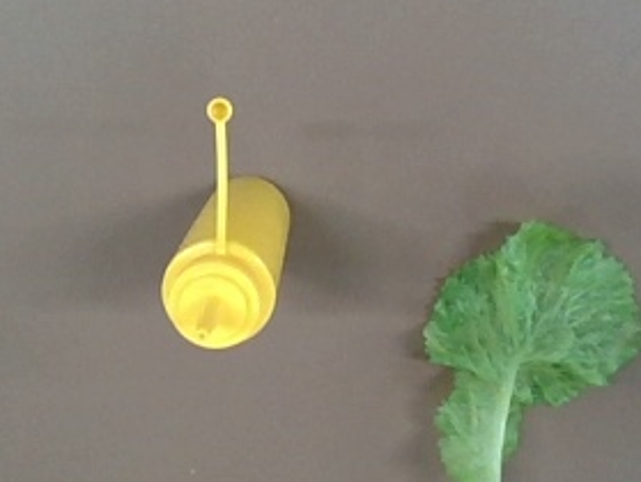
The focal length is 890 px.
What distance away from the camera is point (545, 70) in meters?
0.483

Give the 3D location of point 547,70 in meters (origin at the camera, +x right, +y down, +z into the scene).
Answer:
(0.124, -0.093, 0.483)

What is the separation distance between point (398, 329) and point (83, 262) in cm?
18.7

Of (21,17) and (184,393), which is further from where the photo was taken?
(184,393)

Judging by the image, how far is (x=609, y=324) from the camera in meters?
0.513

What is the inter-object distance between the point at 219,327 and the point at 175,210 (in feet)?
0.524

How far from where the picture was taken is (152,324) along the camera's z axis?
524mm

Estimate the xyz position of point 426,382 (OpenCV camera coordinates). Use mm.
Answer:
(63, 85, 534)

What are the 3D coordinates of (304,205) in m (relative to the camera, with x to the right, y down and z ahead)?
(-0.009, -0.020, 0.504)

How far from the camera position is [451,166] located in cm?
49.8

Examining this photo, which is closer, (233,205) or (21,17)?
(233,205)

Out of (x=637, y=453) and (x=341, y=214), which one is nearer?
(x=341, y=214)

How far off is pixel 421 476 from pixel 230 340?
233 millimetres

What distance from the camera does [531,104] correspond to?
0.488 meters

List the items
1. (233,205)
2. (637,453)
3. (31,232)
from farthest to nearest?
1. (637,453)
2. (31,232)
3. (233,205)

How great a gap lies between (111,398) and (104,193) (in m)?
0.127

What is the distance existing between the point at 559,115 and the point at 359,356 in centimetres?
18.0

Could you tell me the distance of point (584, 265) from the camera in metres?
0.501

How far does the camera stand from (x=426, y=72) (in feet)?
1.587

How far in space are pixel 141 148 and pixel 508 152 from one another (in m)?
0.205

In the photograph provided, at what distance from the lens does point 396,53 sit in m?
0.481

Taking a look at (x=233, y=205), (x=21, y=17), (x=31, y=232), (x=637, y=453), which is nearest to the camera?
(x=233, y=205)

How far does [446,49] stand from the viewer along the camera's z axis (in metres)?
0.480
